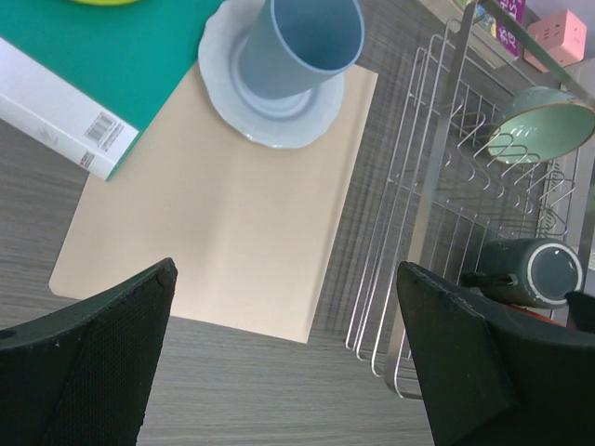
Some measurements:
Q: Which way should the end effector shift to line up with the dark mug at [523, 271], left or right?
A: right
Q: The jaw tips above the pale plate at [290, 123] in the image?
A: No.
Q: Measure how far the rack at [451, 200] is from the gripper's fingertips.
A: My estimate: 41.7 centimetres.
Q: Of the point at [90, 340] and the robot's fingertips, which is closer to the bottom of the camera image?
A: The point at [90, 340] is closer to the bottom edge than the robot's fingertips.
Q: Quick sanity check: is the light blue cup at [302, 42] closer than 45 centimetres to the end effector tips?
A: Yes.
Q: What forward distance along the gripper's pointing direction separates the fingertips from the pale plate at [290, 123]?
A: Approximately 22.4 centimetres.
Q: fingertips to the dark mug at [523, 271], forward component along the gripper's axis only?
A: Looks like 14.0 centimetres.
